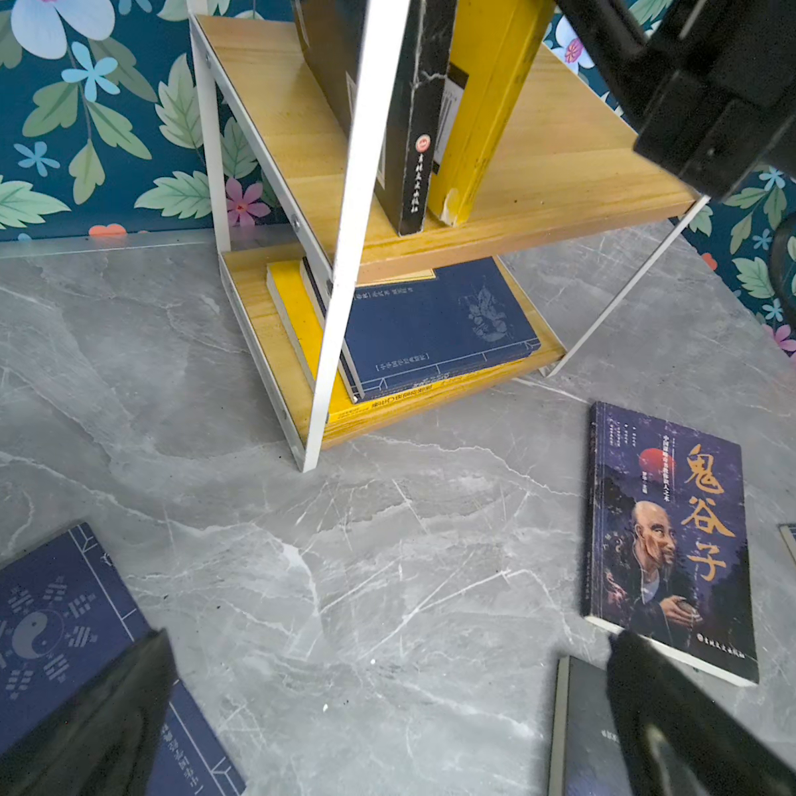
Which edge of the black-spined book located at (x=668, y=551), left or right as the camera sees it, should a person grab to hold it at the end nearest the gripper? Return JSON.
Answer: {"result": "left"}
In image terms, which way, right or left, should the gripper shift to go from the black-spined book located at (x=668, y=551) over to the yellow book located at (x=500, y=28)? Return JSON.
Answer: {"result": "left"}
